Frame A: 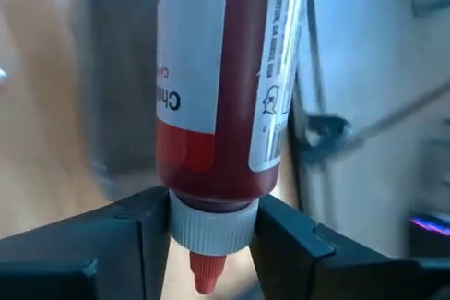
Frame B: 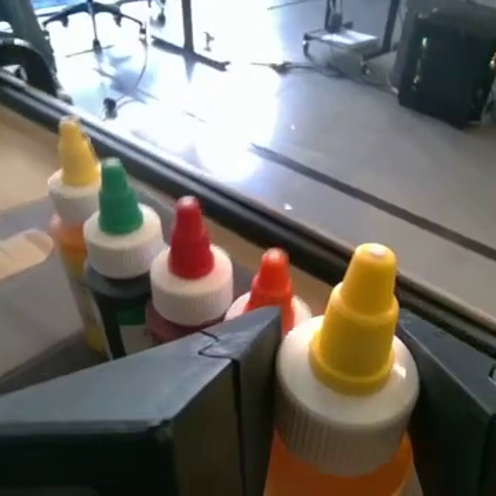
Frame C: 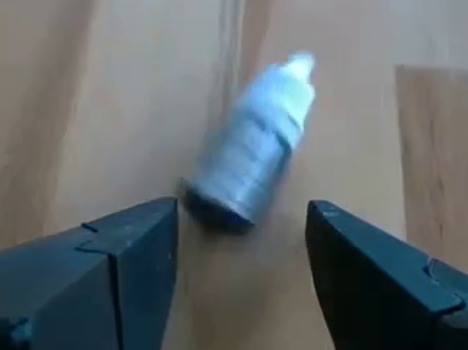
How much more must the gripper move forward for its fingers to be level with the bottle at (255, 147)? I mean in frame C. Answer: about 6 millimetres
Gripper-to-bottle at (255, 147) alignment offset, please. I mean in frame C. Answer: 1 millimetre to the right / 15 millimetres up
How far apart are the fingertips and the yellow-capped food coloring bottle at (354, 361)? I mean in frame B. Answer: about 34 millimetres
